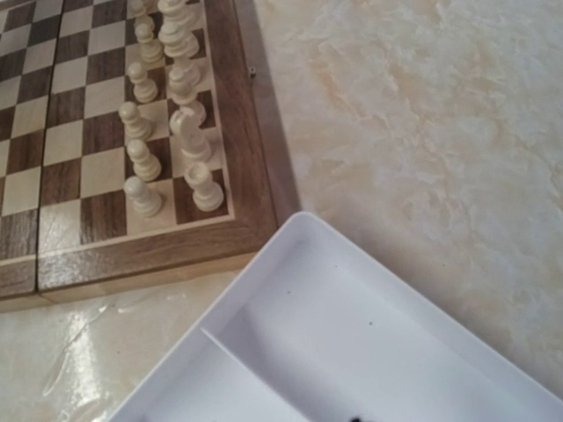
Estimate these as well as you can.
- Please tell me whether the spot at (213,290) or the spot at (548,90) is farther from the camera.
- the spot at (548,90)
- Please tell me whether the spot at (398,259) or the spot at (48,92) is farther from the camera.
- the spot at (48,92)
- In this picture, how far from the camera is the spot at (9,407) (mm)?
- 235 millimetres
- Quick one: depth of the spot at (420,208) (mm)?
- 267 millimetres
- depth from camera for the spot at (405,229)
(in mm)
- 263 millimetres
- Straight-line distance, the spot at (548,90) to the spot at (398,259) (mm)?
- 182 millimetres
